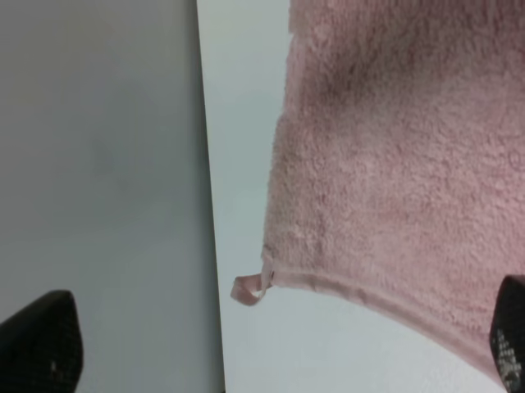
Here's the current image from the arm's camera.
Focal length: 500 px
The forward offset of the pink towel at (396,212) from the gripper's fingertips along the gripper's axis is 4.4 cm.
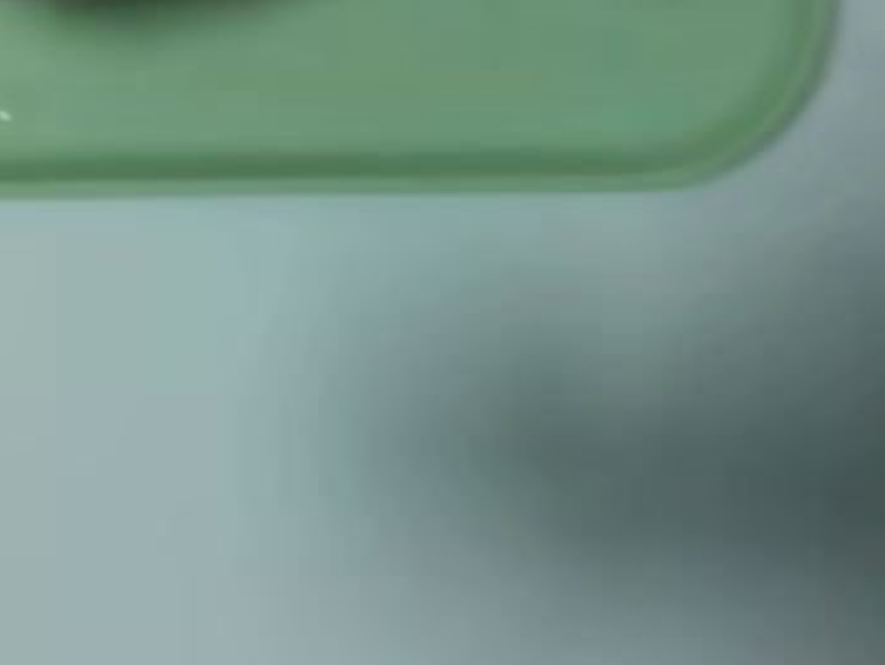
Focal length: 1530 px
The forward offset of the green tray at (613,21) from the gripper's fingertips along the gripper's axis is 16.0 cm.
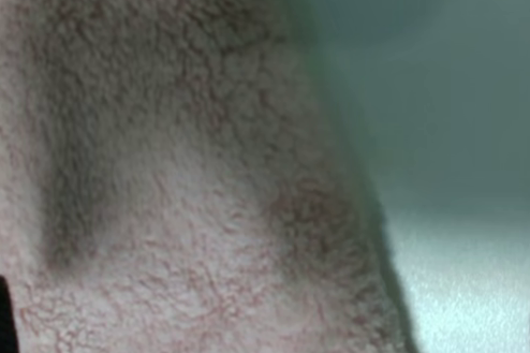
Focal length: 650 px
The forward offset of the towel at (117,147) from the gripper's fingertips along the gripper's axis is 1.2 cm.
